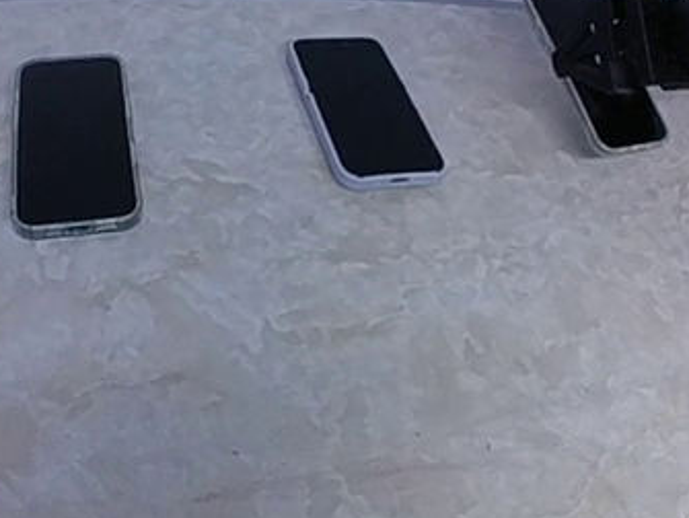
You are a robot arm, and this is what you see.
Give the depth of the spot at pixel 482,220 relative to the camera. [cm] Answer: About 45.5 cm.
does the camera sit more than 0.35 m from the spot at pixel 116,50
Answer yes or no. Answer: Yes.
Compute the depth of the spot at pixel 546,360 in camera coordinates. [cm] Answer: About 39.7 cm.
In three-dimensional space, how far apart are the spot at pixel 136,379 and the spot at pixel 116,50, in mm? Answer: About 265 mm.
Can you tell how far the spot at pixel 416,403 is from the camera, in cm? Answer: About 36.3 cm.
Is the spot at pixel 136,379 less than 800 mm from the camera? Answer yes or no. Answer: Yes.
